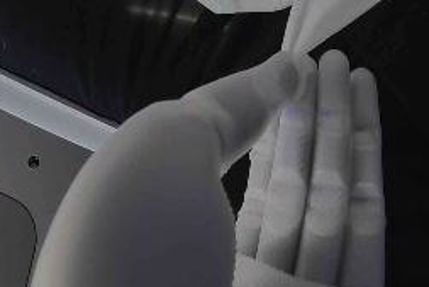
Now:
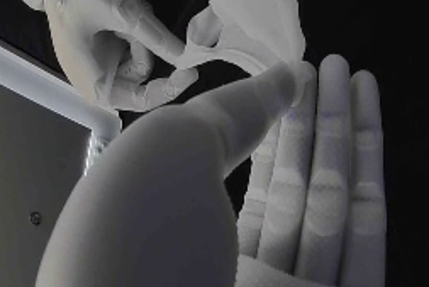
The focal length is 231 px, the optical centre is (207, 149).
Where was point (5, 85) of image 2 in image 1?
[49, 130]
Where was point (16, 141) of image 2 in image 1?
[61, 185]
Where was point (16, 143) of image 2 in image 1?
[61, 186]
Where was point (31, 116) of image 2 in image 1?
[76, 159]
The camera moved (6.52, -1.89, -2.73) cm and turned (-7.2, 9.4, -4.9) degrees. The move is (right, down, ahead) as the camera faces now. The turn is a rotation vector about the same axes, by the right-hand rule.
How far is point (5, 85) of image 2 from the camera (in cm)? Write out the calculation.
In image 1: (49, 130)
Lens distortion: too large to triangulate
Estimated depth ≈ 107.0 cm
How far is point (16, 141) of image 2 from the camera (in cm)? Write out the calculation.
In image 1: (61, 185)
Lens distortion: too large to triangulate
Estimated depth ≈ 104.0 cm
